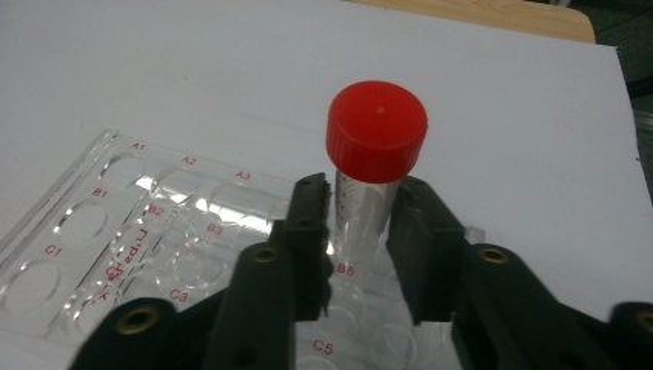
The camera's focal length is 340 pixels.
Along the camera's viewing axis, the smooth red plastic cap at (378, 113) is 5.6 cm out.
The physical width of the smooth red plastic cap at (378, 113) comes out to 1.6 cm.
